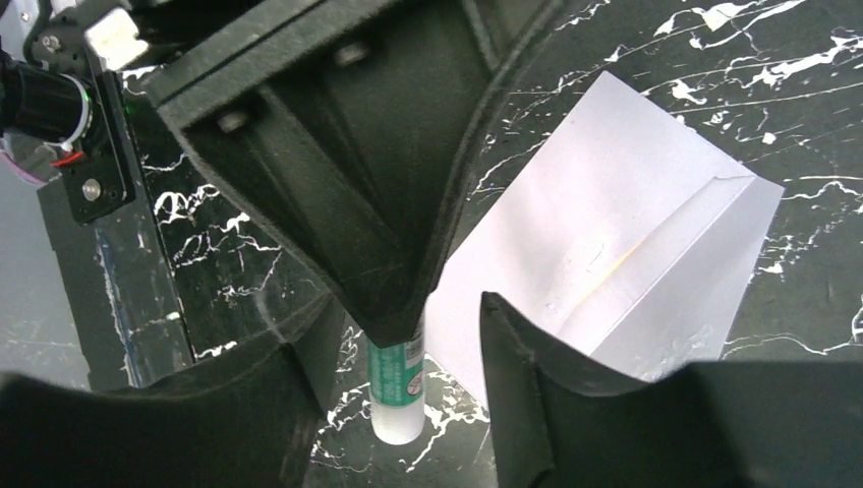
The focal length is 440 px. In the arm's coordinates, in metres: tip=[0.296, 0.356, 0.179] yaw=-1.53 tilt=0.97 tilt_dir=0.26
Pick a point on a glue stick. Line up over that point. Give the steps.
Glue stick: at (397, 371)
Where the gripper would land: (409, 300)
Offset right in the image ~ -0.001 m
Offset up in the image ~ -0.022 m
Image right, in the arm's axes = (cos(yaw), sin(yaw)) = (cos(-1.53), sin(-1.53)) = (0.041, -0.999)
Image up, in the arm's axes = (-sin(yaw), cos(yaw)) = (0.999, 0.041)
Move = offset right * image right + offset up * image up = -0.001 * (0.041, -0.999) + (-0.022) * (0.999, 0.041) = (-0.022, 0.000) m
Target = tip + move = (0.296, 0.356) + (-0.022, 0.000) = (0.274, 0.356) m
Distance to move = sqrt((-0.022)**2 + 0.000**2) = 0.022 m
Lined up before the move (within 0.02 m)? 0.022 >= 0.02, so no
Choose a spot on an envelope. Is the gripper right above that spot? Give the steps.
Envelope: at (616, 241)
Where the gripper would land: (409, 300)
Offset right in the image ~ 0.082 m
Offset up in the image ~ 0.028 m
Image right, in the arm's axes = (cos(yaw), sin(yaw)) = (cos(-1.53), sin(-1.53)) = (0.041, -0.999)
Image up, in the arm's axes = (-sin(yaw), cos(yaw)) = (0.999, 0.041)
Move = offset right * image right + offset up * image up = 0.082 * (0.041, -0.999) + 0.028 * (0.999, 0.041) = (0.031, -0.081) m
Target = tip + move = (0.296, 0.356) + (0.031, -0.081) = (0.327, 0.275) m
Distance to move = sqrt(0.031**2 + (-0.081)**2) = 0.087 m
Lined up (within 0.02 m)? 0.087 >= 0.02, so no
